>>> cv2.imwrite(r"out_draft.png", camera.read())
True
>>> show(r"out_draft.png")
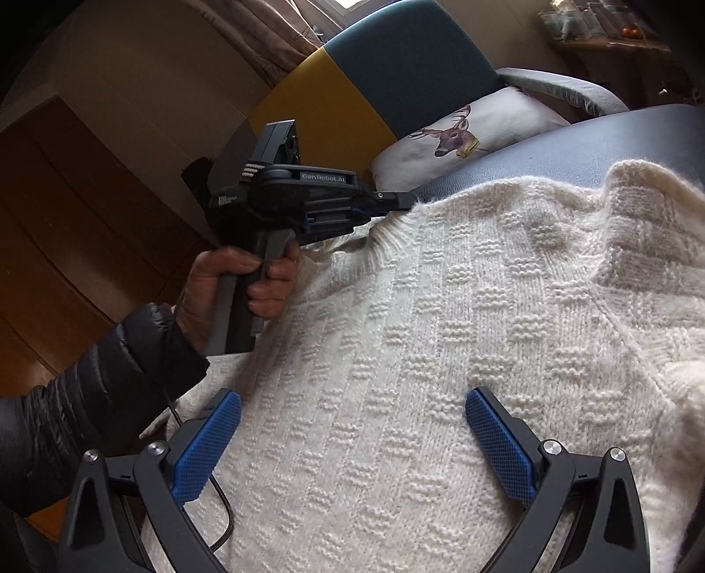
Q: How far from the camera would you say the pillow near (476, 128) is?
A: 44.2 centimetres
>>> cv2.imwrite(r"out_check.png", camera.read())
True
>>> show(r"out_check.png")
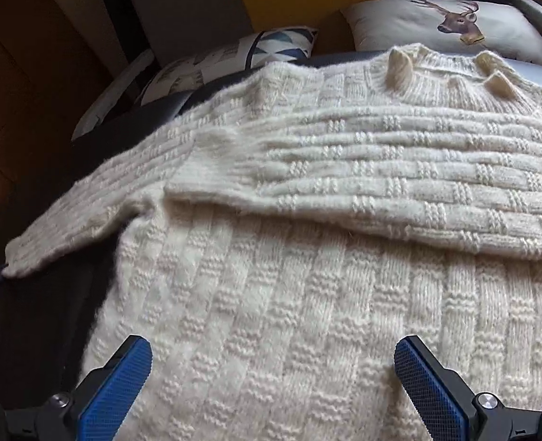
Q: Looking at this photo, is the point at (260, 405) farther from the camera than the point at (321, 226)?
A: no
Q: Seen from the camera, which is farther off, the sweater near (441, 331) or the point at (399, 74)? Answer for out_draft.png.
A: the point at (399, 74)
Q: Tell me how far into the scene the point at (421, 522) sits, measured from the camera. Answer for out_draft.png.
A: 8.9 centimetres
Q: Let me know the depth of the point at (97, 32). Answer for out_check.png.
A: 96.1 centimetres
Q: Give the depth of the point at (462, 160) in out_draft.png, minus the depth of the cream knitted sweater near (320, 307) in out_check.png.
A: 33.4 centimetres
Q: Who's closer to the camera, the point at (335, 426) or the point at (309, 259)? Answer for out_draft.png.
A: the point at (335, 426)
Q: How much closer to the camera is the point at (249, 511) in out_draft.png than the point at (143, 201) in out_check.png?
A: 5.5 centimetres
